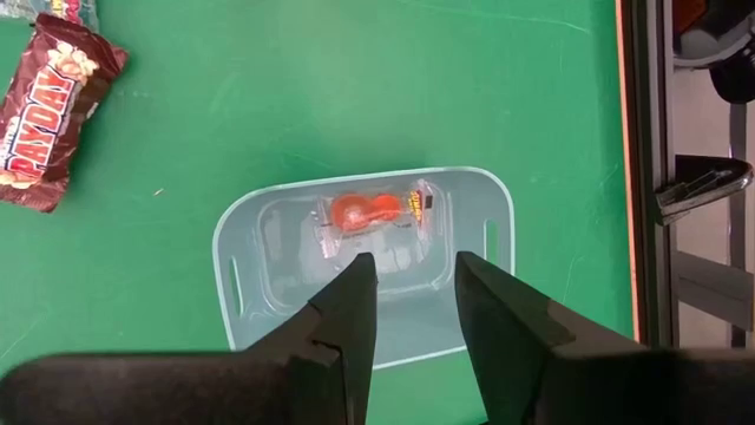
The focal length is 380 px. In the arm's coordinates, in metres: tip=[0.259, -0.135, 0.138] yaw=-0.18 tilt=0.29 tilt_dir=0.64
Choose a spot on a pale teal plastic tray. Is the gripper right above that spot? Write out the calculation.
Pale teal plastic tray: pixel (274, 270)
Spot straight below the gripper: (349, 209)
Offset right in the picture ≈ -0.047 m
Offset up in the picture ≈ -0.039 m
Picture right, in the arm's axes = (cos(yaw), sin(yaw)) = (cos(-0.18), sin(-0.18)) = (0.984, -0.179)
Picture up, in the arm's axes = (-sin(yaw), cos(yaw)) = (0.179, 0.984)
Move = offset right × picture right + offset up × picture up = -0.047 × (0.984, -0.179) + (-0.039) × (0.179, 0.984) = (-0.053, -0.030) m
Goal = tip + move = (0.259, -0.135) + (-0.053, -0.030) = (0.206, -0.165) m
Distance to move = √((-0.053)² + (-0.030)²) = 0.061 m
Lined up (within 0.02 m)? 0.061 ≥ 0.02, so no
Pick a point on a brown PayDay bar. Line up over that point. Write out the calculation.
Brown PayDay bar: pixel (72, 64)
Spot straight below the gripper: (349, 209)
Offset right in the picture ≈ -0.137 m
Offset up in the picture ≈ 0.077 m
Picture right, in the arm's axes = (cos(yaw), sin(yaw)) = (cos(-0.18), sin(-0.18)) = (0.984, -0.179)
Picture up, in the arm's axes = (-sin(yaw), cos(yaw)) = (0.179, 0.984)
Move = offset right × picture right + offset up × picture up = -0.137 × (0.984, -0.179) + 0.077 × (0.179, 0.984) = (-0.121, 0.100) m
Goal = tip + move = (0.259, -0.135) + (-0.121, 0.100) = (0.138, -0.035) m
Distance to move = √((-0.121)² + 0.100²) = 0.157 m
Lined up already (within 0.02 m)? 0.157 ≥ 0.02, so no
